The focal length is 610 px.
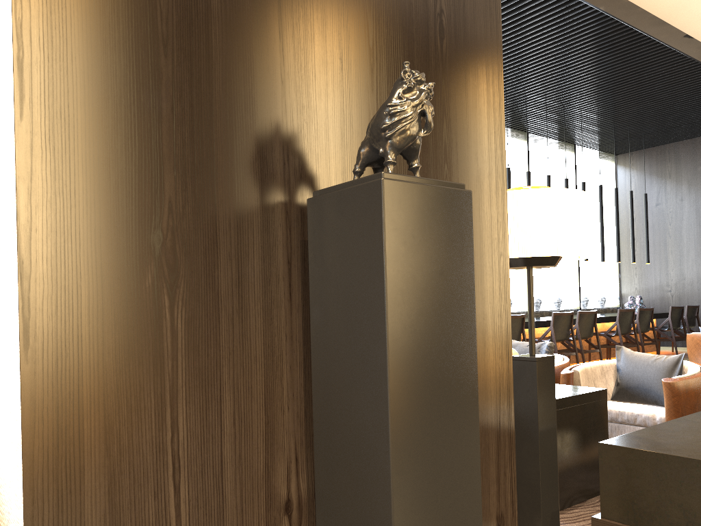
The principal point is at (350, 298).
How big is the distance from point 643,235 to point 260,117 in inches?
492

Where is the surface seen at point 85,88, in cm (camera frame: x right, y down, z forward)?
(-46, -36, 104)

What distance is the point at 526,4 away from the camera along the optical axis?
610 cm

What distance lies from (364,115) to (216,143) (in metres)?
0.40

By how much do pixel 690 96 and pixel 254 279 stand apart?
9894mm

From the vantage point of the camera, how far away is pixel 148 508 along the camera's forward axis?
1.09 meters

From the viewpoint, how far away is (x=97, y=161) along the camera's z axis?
1050 mm

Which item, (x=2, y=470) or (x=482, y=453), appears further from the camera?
(x=482, y=453)

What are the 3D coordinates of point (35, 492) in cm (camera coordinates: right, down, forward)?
(-51, 31, 98)

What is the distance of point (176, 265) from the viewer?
3.71ft

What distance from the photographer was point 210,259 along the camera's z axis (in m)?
1.17

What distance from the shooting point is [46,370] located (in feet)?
3.25

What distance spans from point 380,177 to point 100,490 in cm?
73

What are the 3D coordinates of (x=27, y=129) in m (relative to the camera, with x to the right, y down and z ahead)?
(-0.52, -0.28, 0.98)

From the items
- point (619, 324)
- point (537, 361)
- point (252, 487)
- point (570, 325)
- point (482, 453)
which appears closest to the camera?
point (252, 487)

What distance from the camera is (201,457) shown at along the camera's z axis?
115cm

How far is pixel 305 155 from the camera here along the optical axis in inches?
51.9

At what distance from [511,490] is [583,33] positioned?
6.47 m

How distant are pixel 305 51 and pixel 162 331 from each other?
68cm

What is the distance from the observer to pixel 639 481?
6.00ft

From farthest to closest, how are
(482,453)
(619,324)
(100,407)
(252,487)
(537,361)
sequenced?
(619,324)
(537,361)
(482,453)
(252,487)
(100,407)

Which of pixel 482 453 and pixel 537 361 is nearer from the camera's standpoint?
pixel 482 453

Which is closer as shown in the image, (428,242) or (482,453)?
(428,242)
